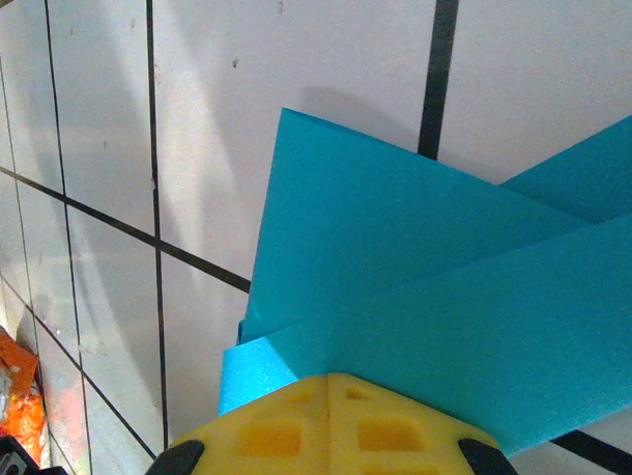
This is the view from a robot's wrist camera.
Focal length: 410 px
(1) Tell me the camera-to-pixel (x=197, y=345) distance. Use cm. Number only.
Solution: 13.6
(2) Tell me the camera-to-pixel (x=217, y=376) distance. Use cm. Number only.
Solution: 13.0
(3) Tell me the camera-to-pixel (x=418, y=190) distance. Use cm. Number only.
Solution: 6.9
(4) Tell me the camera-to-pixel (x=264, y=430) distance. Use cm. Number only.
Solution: 7.0
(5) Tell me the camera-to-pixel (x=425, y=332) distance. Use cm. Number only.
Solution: 7.1
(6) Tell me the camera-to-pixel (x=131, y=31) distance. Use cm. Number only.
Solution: 13.7
